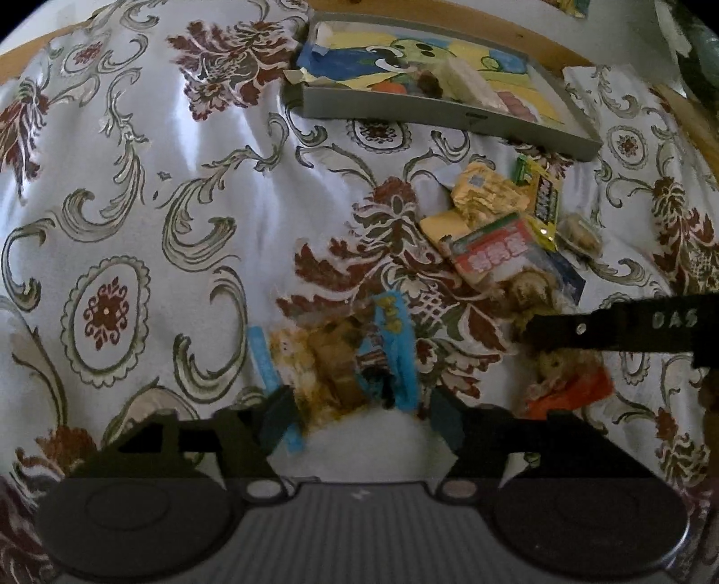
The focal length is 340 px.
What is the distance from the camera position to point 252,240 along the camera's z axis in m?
0.190

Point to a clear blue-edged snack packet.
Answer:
[341,359]

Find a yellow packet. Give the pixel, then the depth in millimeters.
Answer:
(485, 197), 240 millimeters

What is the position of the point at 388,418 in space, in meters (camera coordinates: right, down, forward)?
(0.012, 0.051, 0.154)

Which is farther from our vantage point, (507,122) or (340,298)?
(507,122)

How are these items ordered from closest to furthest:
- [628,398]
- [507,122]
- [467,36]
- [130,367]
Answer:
[130,367] → [628,398] → [507,122] → [467,36]

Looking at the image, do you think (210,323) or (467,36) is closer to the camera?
(210,323)

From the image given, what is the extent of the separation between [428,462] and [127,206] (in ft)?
0.792

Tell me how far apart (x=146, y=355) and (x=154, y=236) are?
8.1 centimetres

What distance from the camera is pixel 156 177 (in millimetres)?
191

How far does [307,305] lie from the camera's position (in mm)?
183

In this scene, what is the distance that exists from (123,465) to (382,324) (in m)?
0.119

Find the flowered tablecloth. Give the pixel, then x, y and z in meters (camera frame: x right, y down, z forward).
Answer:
(134, 202), at (-0.157, -0.075, 0.181)

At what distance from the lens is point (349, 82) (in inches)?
11.45

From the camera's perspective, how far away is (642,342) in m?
0.086

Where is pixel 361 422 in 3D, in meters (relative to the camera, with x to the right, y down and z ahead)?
(0.000, 0.053, 0.152)

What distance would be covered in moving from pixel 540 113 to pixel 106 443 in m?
0.518

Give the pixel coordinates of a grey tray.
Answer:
[449,114]

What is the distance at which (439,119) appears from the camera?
0.268 metres

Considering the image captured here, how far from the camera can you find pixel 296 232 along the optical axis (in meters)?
0.211

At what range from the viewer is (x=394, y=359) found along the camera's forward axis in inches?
5.75
